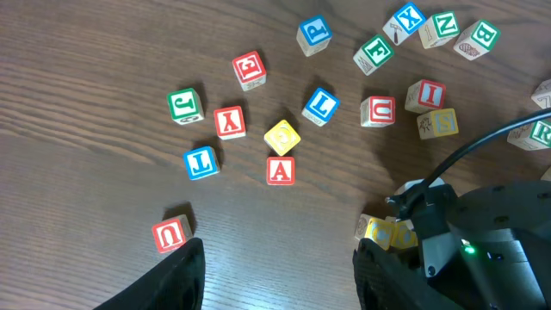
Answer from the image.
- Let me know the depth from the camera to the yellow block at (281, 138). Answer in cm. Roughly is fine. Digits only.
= 31
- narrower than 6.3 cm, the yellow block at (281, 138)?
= Yes.
